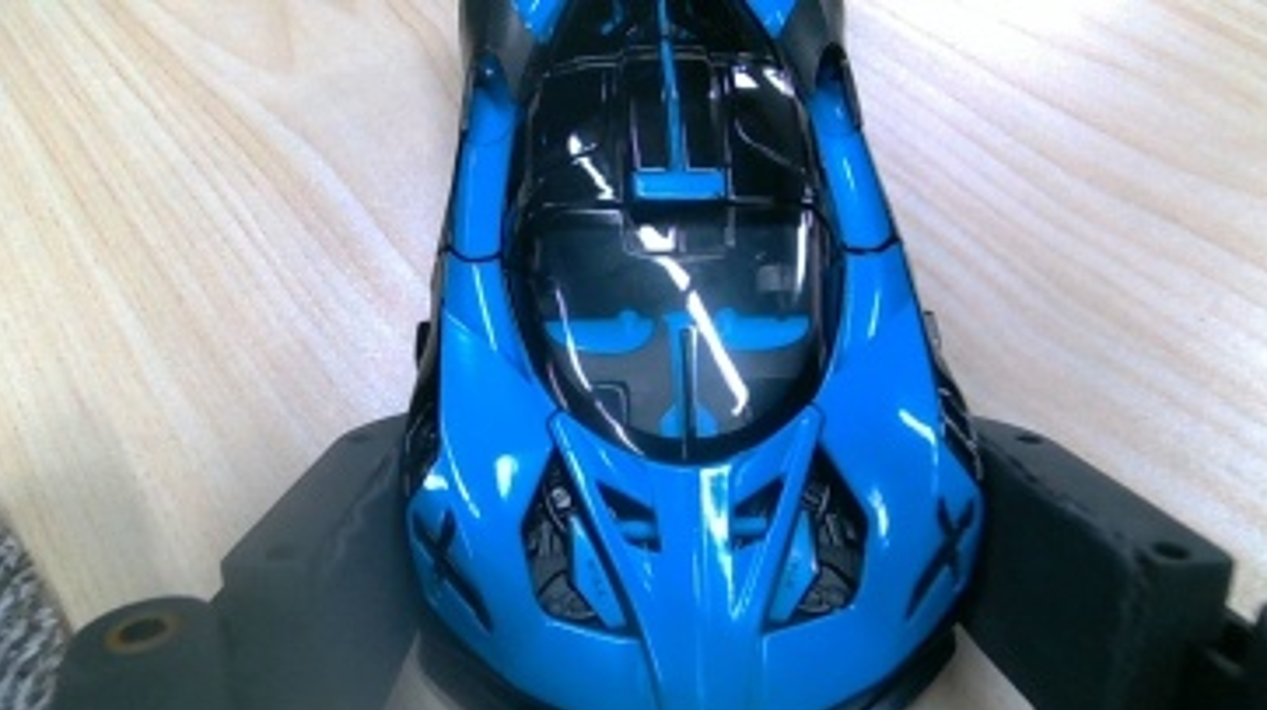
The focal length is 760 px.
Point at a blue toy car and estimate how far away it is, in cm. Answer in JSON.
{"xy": [691, 463], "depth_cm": 7.8}
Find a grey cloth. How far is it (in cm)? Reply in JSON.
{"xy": [5, 638], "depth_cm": 8.4}
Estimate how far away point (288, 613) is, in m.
0.062
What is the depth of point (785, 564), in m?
0.075
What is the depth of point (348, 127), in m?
0.152
